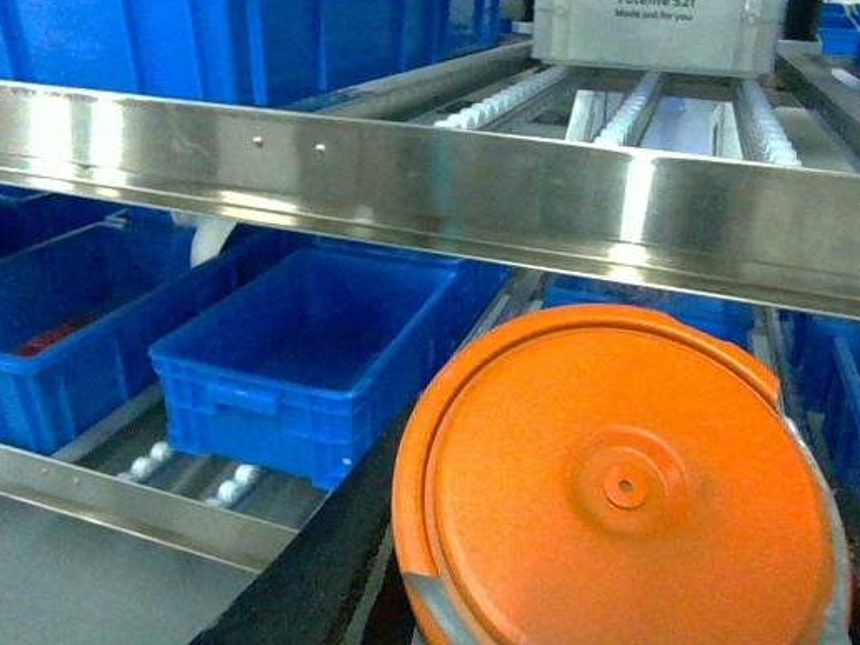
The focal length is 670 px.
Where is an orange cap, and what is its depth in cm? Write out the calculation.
Position in the image: (519, 429)
Opposite edges: (394, 475), (820, 475)
Size in pixels = 820 - 394 = 426 px
Physical size ~ 4.2 cm
Distance from the camera = focal length * physical size / size in pixels = 670 * 4.2 / 426 = 6.6 cm
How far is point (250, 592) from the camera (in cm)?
6.2
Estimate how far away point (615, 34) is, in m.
1.085
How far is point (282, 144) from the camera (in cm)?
54.2
